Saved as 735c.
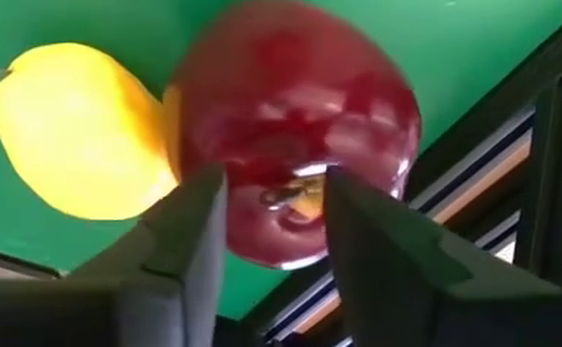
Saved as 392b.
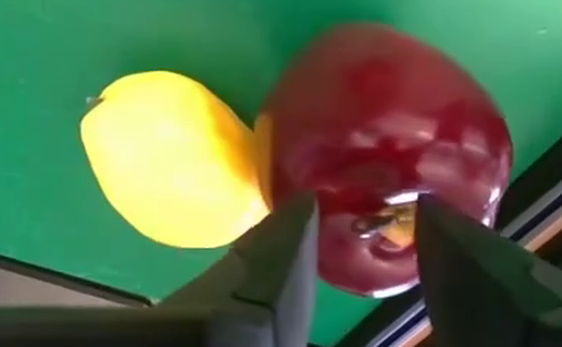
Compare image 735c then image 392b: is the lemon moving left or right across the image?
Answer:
Right
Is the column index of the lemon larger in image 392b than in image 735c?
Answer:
Yes
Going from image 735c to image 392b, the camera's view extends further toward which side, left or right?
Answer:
Left
